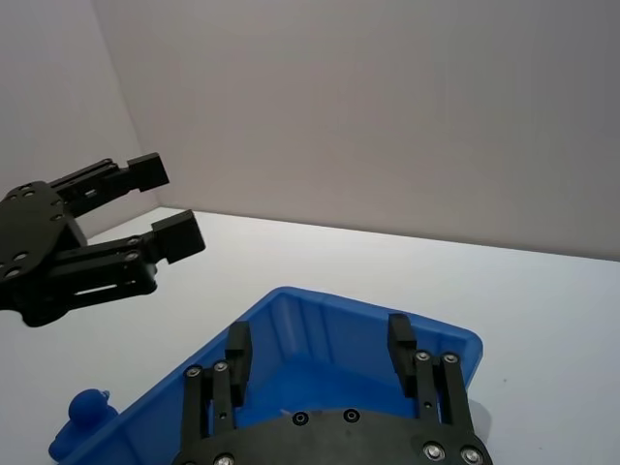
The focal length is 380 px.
| pixel (387, 167) distance from viewpoint | 52 cm |
| pixel (263, 230) distance from viewpoint | 65 cm |
| pixel (491, 451) distance from viewpoint | 25 cm |
| pixel (319, 49) distance from viewpoint | 50 cm |
| pixel (534, 447) distance from viewpoint | 25 cm |
| pixel (510, 262) distance from viewpoint | 44 cm |
